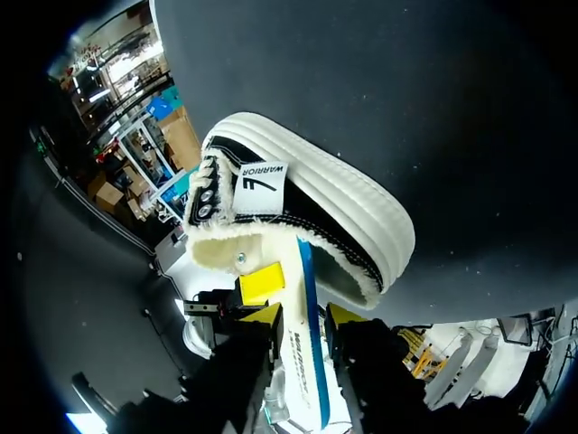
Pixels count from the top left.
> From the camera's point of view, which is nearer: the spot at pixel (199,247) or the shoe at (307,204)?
The shoe at (307,204)
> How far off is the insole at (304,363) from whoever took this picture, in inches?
Approximately 3.9 in
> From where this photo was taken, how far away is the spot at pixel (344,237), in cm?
Approximately 9.9 cm
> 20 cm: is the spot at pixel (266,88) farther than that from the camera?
No
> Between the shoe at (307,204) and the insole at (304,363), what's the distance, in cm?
Approximately 9.9 cm
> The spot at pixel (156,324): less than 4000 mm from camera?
Yes
